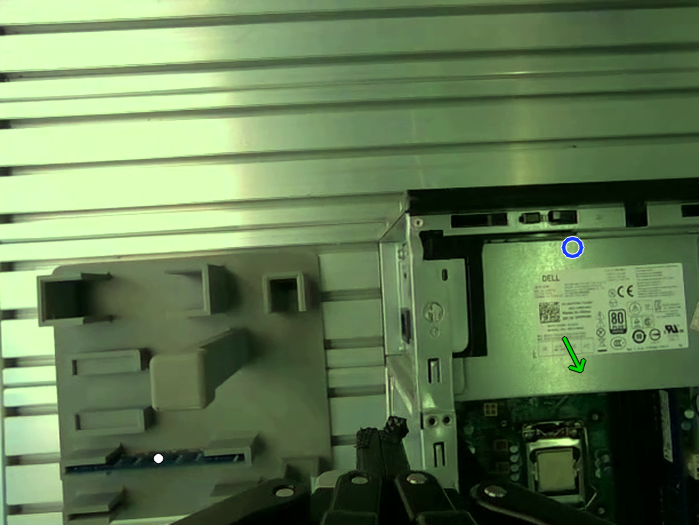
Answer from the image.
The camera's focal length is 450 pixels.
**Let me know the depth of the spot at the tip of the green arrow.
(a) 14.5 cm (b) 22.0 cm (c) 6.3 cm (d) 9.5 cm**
b

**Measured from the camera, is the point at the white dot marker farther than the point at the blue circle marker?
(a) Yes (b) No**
a

